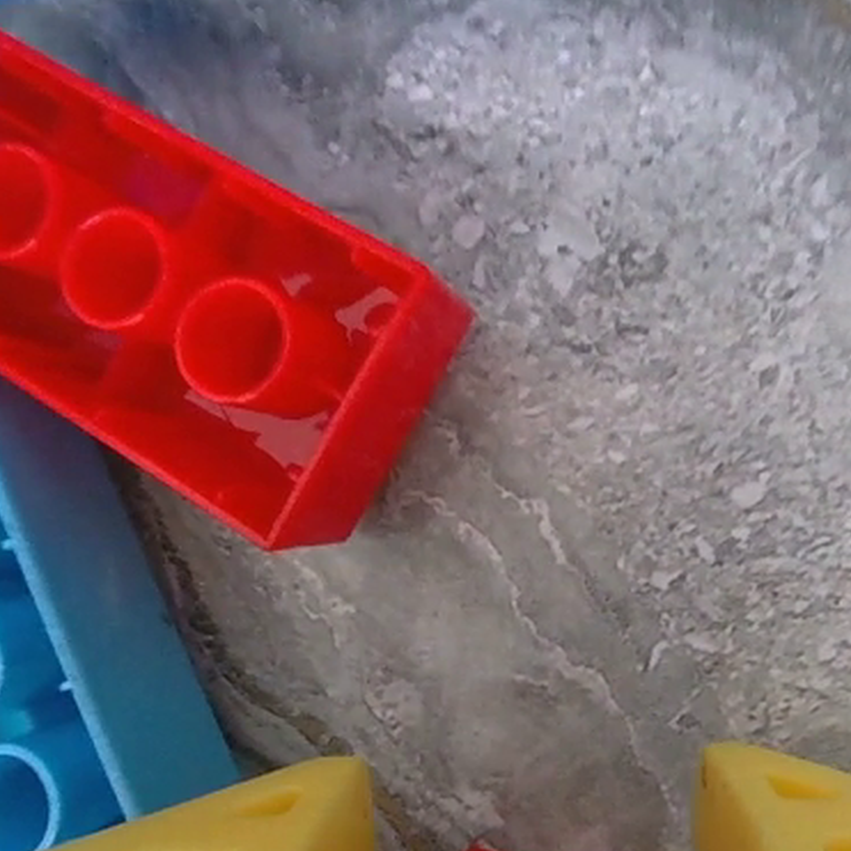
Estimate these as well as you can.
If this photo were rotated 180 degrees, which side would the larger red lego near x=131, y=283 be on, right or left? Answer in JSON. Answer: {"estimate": "right"}
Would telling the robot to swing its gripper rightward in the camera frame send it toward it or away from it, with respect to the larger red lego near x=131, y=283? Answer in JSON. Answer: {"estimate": "away from it"}
